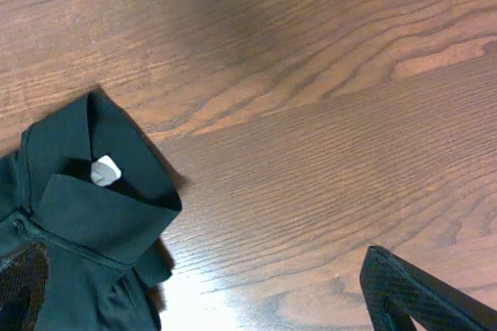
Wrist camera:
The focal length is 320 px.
| remaining fingertip advance to the pale label at <102, 170> (centimetres) | 21 |
| the pale label at <102, 170> L/R of the jaws | left |
